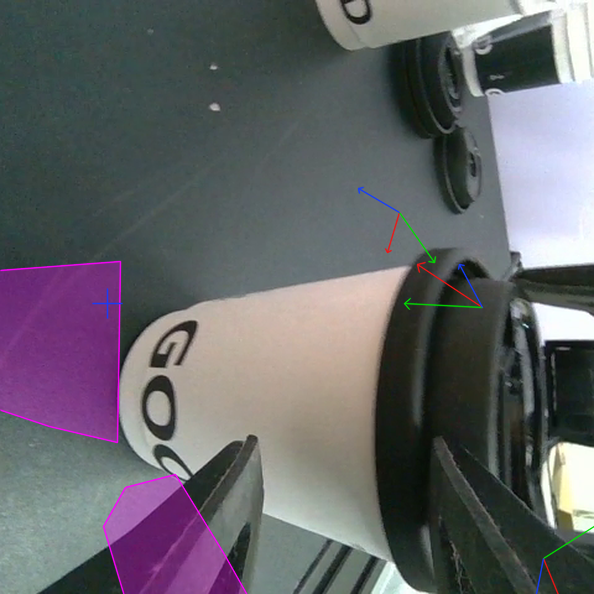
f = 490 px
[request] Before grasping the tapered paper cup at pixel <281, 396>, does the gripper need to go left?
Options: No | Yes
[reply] Yes
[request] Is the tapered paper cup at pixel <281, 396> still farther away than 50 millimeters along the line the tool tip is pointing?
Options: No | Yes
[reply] No
